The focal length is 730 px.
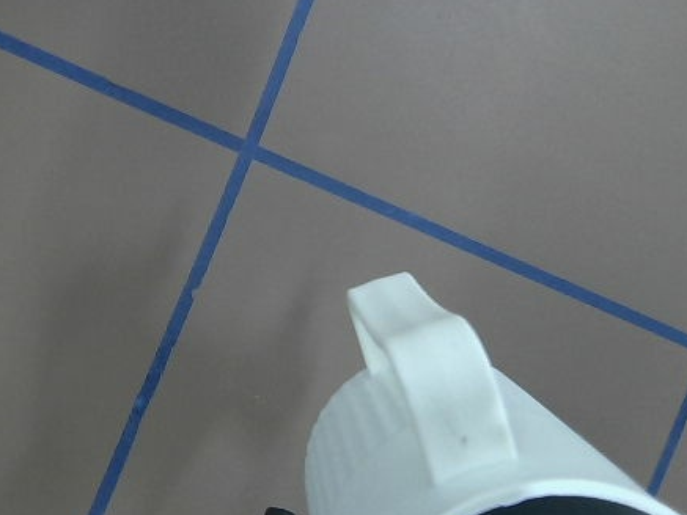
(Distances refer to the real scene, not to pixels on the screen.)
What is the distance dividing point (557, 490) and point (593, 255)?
42.1 centimetres

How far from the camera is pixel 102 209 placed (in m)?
0.468

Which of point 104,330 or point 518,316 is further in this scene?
point 518,316

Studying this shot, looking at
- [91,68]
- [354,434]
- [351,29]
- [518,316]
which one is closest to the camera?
[354,434]

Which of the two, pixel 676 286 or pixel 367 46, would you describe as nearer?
pixel 367 46

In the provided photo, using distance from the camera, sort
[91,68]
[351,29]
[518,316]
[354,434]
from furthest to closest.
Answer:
[518,316], [351,29], [91,68], [354,434]

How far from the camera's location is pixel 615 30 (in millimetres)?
552

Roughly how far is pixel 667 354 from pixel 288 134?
0.339 m

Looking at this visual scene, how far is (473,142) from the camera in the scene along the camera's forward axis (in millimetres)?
530

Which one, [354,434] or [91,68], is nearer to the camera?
[354,434]

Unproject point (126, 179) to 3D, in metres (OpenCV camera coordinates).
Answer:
(-0.142, -0.051, 0.471)

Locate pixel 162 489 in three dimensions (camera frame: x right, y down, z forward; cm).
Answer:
(-12.3, 15.8, 49.0)

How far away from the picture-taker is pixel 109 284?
1.549ft

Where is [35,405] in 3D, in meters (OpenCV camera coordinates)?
(-0.201, 0.097, 0.465)

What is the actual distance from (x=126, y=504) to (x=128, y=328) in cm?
12.0

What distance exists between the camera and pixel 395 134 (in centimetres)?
51.5

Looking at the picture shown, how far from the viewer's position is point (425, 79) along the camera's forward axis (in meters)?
0.518

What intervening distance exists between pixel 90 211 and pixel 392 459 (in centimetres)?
34.1

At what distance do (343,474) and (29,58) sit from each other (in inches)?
14.55

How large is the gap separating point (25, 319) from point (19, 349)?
2.0 cm

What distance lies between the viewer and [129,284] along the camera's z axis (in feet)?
1.560

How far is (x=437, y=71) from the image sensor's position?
0.520m

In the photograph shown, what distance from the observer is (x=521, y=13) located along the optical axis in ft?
1.747
